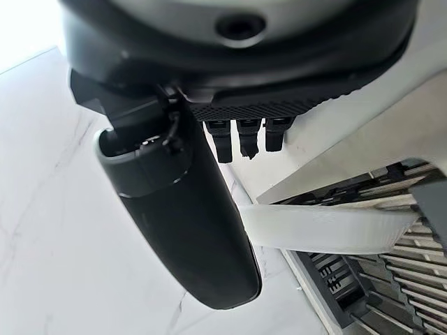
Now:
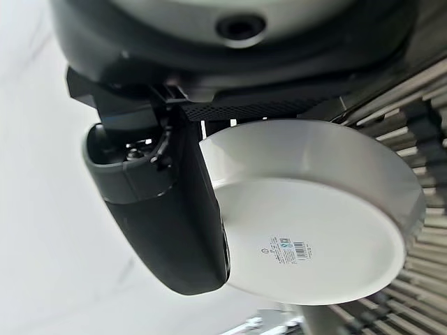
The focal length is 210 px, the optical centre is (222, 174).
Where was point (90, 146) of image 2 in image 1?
on the gripper
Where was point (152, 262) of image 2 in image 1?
on the gripper
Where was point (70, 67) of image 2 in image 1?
on the gripper
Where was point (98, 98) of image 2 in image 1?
on the gripper
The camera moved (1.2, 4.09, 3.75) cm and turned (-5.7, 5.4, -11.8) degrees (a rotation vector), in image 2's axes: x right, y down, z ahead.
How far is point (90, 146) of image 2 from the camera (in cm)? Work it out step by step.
Match in image 1: it moves with the camera, so can't triangulate
Depth by eye ~ 6.0 cm
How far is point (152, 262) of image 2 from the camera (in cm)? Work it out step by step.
Match in image 1: it moves with the camera, so can't triangulate
Depth by eye ~ 7.7 cm
